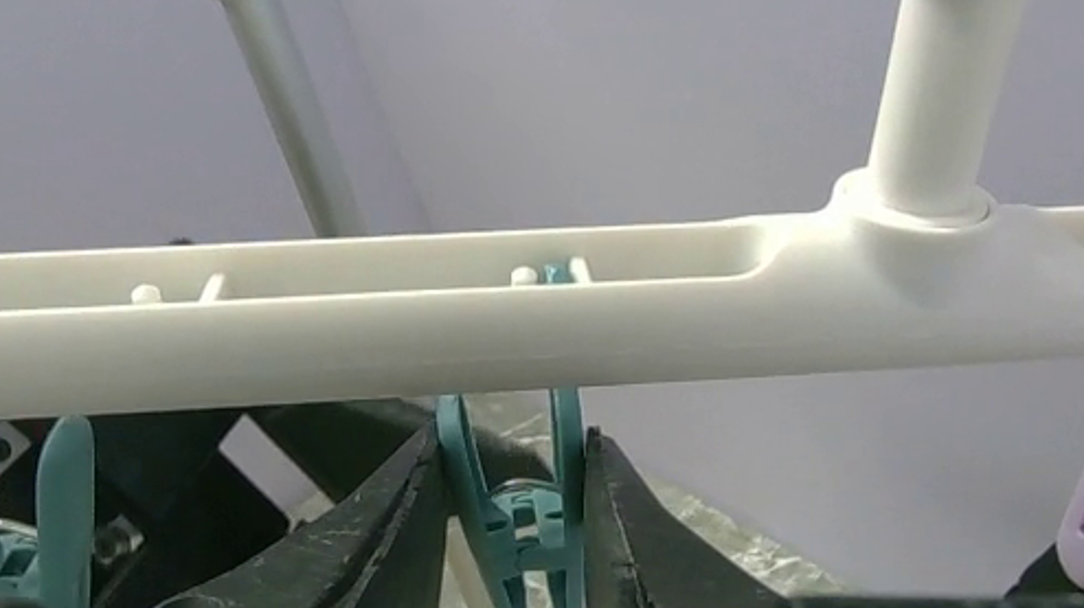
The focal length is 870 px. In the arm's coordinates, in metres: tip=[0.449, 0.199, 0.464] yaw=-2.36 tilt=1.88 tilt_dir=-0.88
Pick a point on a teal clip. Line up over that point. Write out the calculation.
Teal clip: at (525, 527)
Going straight down, the gripper lands at: (515, 453)
Error right in the picture ≈ -0.001 m
Error up in the picture ≈ -0.006 m
Picture right, in the arm's axes = (cos(yaw), sin(yaw)) = (cos(-2.36), sin(-2.36)) = (-0.710, -0.704)
Picture up, in the arm's axes = (-sin(yaw), cos(yaw)) = (0.704, -0.710)
Move = error right × picture right + error up × picture up = -0.001 × (-0.710, -0.704) + (-0.006) × (0.704, -0.710) = (-0.004, 0.005) m
New position = tip + move = (0.449, 0.199) + (-0.004, 0.005) = (0.445, 0.204) m
Distance to move = √((-0.004)² + 0.005²) = 0.006 m
Lined up before the move (within 0.02 m)? 0.006 < 0.02, so yes
